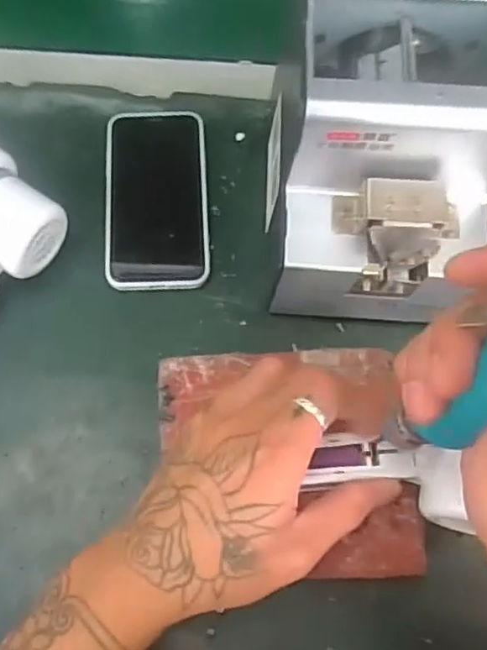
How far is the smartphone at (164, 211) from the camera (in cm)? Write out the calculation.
Edges: (156, 112), (156, 290)
Real span parallel to the image plane ≈ 13.3 cm
Apparent span = 290 − 112 = 178 px
Focal length ≈ 610 px
Distance from the camera = focal length × real span ÷ apparent span = 610 × 13.3 ÷ 178 = 45.6 cm
